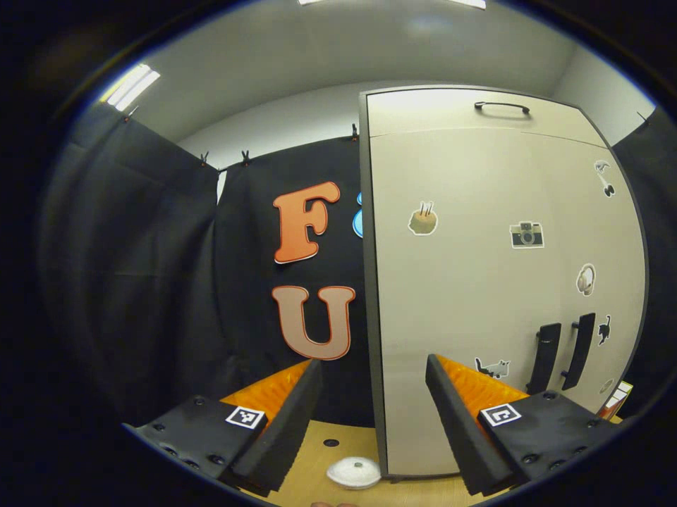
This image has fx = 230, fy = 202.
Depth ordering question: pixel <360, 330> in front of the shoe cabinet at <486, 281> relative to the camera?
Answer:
no
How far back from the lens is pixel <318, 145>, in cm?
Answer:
103.6 centimetres
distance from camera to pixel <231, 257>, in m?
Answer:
0.998 metres
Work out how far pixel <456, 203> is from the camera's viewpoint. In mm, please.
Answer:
296 millimetres
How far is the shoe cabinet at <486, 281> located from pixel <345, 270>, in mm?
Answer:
608 millimetres
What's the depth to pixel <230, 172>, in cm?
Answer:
116.8 centimetres
